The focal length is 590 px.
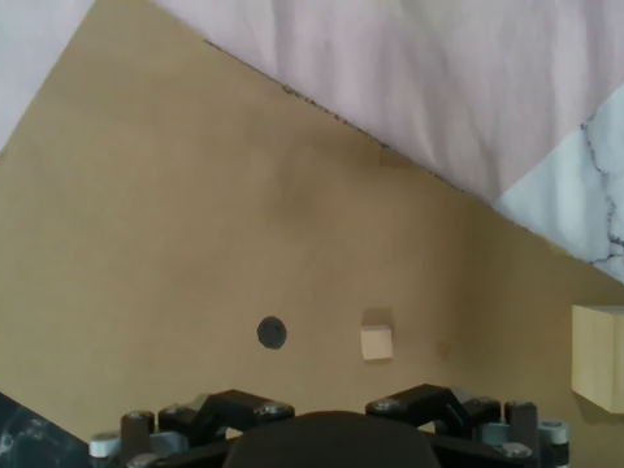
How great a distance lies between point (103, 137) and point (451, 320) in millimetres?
279

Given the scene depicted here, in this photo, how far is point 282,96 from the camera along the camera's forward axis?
0.42 m

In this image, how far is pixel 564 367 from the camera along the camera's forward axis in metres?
0.41

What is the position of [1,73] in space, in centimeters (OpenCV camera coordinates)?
(-21.9, -11.4, 42.8)

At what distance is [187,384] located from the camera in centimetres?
42.2

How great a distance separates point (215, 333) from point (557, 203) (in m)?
0.26

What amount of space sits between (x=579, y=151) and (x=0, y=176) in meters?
0.41

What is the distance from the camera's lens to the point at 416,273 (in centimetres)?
41.5

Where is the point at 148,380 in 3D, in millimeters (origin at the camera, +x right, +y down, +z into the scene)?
(-115, 103, 423)

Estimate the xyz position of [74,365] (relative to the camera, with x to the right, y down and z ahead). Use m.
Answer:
(-0.167, 0.093, 0.425)

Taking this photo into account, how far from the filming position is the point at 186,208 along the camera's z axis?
1.385 feet

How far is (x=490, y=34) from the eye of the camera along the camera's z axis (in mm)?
418

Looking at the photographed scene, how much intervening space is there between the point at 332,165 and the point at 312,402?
0.552ft

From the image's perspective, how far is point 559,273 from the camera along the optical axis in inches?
16.26

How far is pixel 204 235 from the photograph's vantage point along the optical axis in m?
0.42

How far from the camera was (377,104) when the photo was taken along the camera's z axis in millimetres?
421

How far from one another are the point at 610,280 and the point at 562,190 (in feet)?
0.24

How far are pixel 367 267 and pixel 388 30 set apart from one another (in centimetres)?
17.1
